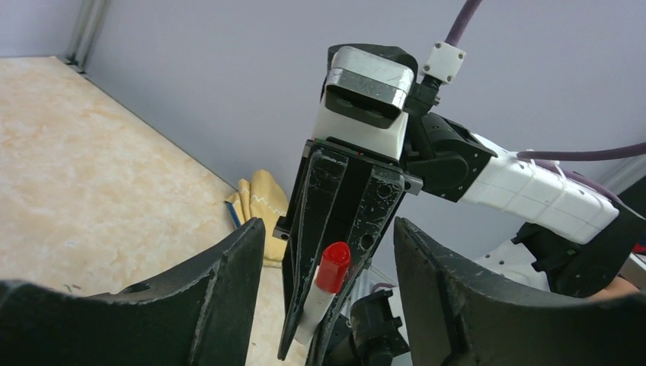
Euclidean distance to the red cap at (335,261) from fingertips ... 1.6 cm.
